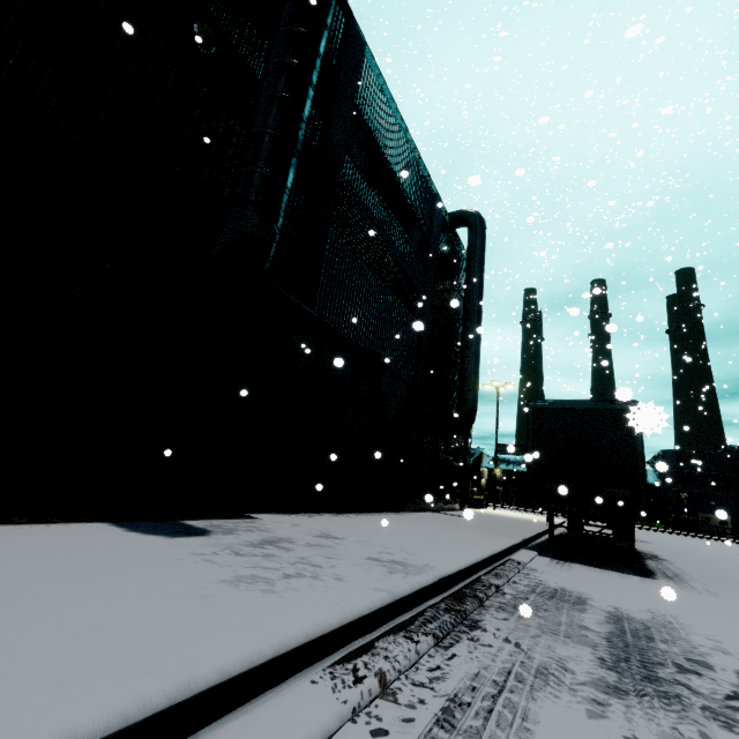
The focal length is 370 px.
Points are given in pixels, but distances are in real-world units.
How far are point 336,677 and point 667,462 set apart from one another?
203ft

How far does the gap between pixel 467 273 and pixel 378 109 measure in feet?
28.5

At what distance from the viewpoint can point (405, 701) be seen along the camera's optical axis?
2.27 metres

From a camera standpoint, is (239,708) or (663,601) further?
(663,601)

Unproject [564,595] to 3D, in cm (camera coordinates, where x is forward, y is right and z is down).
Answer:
(550, 290, 336)

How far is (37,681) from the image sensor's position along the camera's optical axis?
1.55 metres

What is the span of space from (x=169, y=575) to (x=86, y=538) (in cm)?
152

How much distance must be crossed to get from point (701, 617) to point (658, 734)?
4.60 meters

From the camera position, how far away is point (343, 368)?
11094 mm

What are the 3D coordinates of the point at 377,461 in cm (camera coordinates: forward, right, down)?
(1270, 26, 315)

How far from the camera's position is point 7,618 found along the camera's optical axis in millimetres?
2035

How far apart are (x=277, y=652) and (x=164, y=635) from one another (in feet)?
2.13

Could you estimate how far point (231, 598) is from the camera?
278 centimetres

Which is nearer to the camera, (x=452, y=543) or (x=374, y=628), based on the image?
(x=374, y=628)

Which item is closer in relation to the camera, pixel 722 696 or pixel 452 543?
pixel 722 696

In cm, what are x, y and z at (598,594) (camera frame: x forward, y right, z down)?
(596, 370, 362)

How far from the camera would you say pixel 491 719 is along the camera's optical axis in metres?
2.20

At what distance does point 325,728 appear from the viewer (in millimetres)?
1828

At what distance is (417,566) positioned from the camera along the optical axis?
4.82 meters

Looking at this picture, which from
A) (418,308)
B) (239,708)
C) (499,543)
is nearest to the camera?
(239,708)

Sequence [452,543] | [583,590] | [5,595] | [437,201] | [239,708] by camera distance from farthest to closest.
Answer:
[437,201] → [452,543] → [583,590] → [5,595] → [239,708]

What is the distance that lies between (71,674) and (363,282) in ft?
37.6

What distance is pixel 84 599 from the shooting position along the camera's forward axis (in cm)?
243
